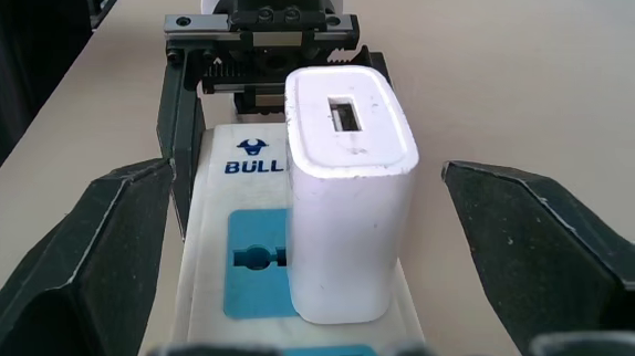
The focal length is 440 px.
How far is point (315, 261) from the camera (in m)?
0.088
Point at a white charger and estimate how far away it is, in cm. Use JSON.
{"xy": [351, 192], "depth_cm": 7.9}
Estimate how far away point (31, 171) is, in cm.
19.4
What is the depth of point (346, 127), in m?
0.090
